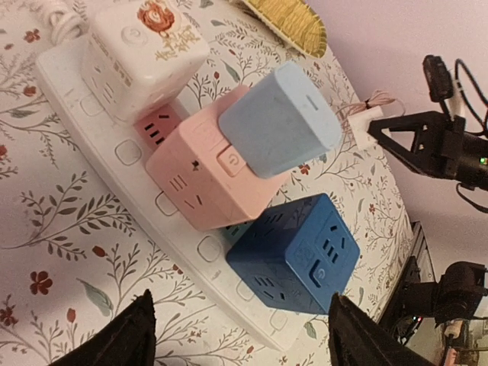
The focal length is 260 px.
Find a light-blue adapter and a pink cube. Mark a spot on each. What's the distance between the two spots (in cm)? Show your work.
Light-blue adapter: at (278, 121), depth ≈ 10.4 cm
Pink cube: at (206, 179), depth ≈ 12.4 cm
Difference in the image plane ≈ 4.0 cm
Depth difference = 12.4 - 10.4 = 2.0 cm
Distance = sqrt(difference in the image plane^2 + depth difference^2) = sqrt(4.0^2 + 2.0^2) = 4.5 cm
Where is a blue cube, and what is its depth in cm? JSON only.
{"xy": [293, 255], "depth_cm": 13.3}
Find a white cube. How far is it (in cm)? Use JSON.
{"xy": [141, 49], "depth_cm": 11.2}
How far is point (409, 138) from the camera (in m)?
0.44
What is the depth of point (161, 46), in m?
0.12
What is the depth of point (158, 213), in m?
0.16
